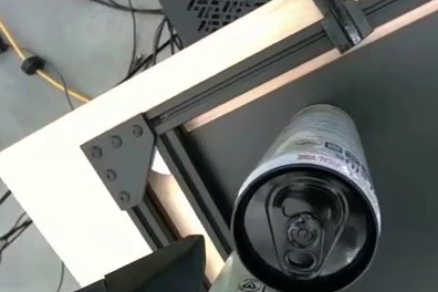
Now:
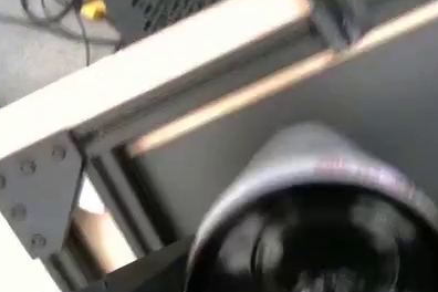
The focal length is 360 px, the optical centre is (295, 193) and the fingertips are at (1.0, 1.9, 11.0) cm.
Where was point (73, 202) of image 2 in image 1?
[148, 169]
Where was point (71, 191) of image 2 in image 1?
[147, 160]
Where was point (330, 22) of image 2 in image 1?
[335, 28]
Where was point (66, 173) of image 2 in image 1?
[143, 146]
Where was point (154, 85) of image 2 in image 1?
[204, 79]
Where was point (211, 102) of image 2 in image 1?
[248, 90]
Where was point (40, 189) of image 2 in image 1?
[125, 159]
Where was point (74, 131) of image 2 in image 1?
[147, 114]
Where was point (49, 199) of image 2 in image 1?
[131, 166]
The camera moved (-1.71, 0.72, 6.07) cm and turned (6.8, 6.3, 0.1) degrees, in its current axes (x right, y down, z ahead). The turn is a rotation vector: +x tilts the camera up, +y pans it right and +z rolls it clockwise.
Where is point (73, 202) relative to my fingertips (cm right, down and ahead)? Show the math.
In image 1: (148, 169)
Lens distortion: small
Without the rotation = (148, 169) rotated by (-6.8, -6.3, -0.1) degrees = (100, 212)
Parallax in x = 100 - 73 = 27 px
Pixels from centre = 100 - 295 = -195 px
Depth = (focal length × move right - pixels from centre × move ahead) / parallax = (360 × (-1.71) - (-195) × 6.07) / 27 = (-615.6 - (-1183.65)) / 27 = 568.05 / 27 = 21.0 cm
Right of the camera = (x - centre x) × depth / focal length = (73 - 295) × 21.0 / 360 = -12.9 cm
Down from the camera = (y - centre y) × depth / focal length = (202 - 193) × 21.0 / 360 = 0.5 cm
Offset = (right, down, depth) - fingertips = (-12.9, 0.5, 21.0) - (1.0, 1.9, 11.0) = (-13.9, -1.4, 10.0) cm
Would the fingertips close on that exact spot? no
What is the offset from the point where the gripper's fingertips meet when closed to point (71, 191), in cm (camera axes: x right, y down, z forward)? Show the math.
In image 1: (147, 160)
Lens distortion: small
Without the rotation = (147, 160) rotated by (-6.8, -6.3, -0.1) degrees = (99, 203)
Parallax in x = 99 - 71 = 28 px
Pixels from centre = 99 - 295 = -196 px
Depth = (focal length × move right - pixels from centre × move ahead) / parallax = (360 × (-1.71) - (-196) × 6.07) / 28 = (-615.6 - (-1189.72)) / 28 = 574.12 / 28 = 20.5 cm
Right of the camera = (x - centre x) × depth / focal length = (71 - 295) × 20.5 / 360 = -12.8 cm
Down from the camera = (y - centre y) × depth / focal length = (191 - 193) × 20.5 / 360 = -0.1 cm
Offset = (right, down, depth) - fingertips = (-12.8, -0.1, 20.5) - (1.0, 1.9, 11.0) = (-13.8, -2.0, 9.5) cm
Would the fingertips close on that exact spot? no
